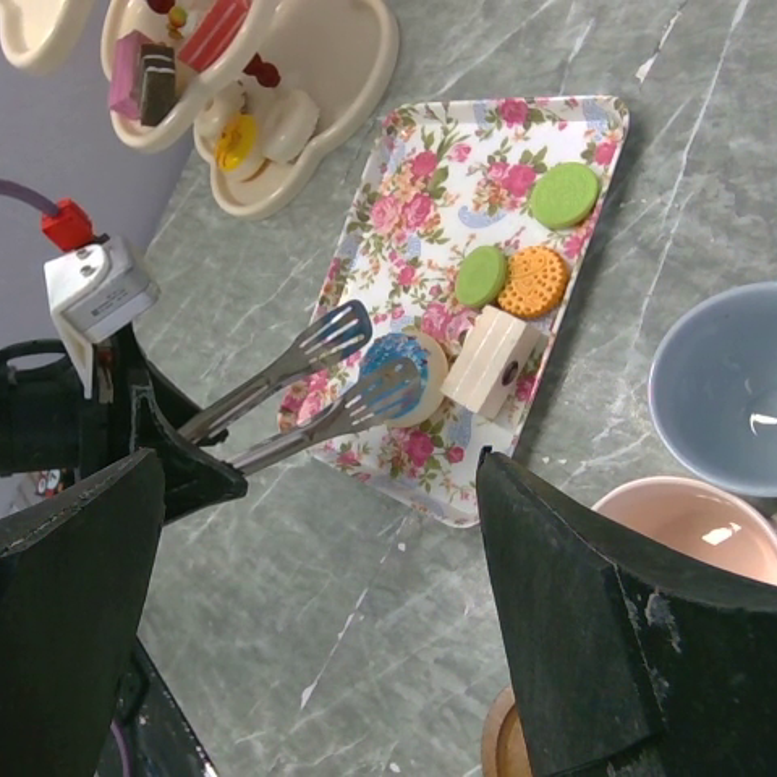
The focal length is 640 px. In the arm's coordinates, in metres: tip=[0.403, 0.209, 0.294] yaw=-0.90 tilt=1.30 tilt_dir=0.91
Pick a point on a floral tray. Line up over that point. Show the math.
Floral tray: at (450, 174)
Going straight down, the gripper lands at: (659, 548)
Error right in the image ≈ -0.104 m
Error up in the image ≈ 0.287 m
Image right, in the arm's axes = (cos(yaw), sin(yaw)) = (cos(-0.90), sin(-0.90)) = (0.622, -0.783)
Image up, in the arm's axes = (-sin(yaw), cos(yaw)) = (0.783, 0.622)
Move = error right · image right + error up · image up = -0.104 · (0.622, -0.783) + 0.287 · (0.783, 0.622) = (0.160, 0.260) m
New position = tip + move = (0.403, 0.209) + (0.160, 0.260) = (0.563, 0.469) m
Distance to move = √(0.160² + 0.260²) = 0.305 m
Lined up already (within 0.02 m)? 0.305 ≥ 0.02, so no
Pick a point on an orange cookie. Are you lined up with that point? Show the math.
Orange cookie: at (536, 279)
Going straight down, the gripper lands at: (659, 548)
Error right in the image ≈ -0.044 m
Error up in the image ≈ 0.170 m
Image right, in the arm's axes = (cos(yaw), sin(yaw)) = (cos(-0.90), sin(-0.90)) = (0.622, -0.783)
Image up, in the arm's axes = (-sin(yaw), cos(yaw)) = (0.783, 0.622)
Move = error right · image right + error up · image up = -0.044 · (0.622, -0.783) + 0.170 · (0.783, 0.622) = (0.106, 0.140) m
New position = tip + move = (0.403, 0.209) + (0.106, 0.140) = (0.509, 0.349) m
Distance to move = √(0.106² + 0.140²) = 0.176 m
Lined up (within 0.02 m)? 0.176 ≥ 0.02, so no
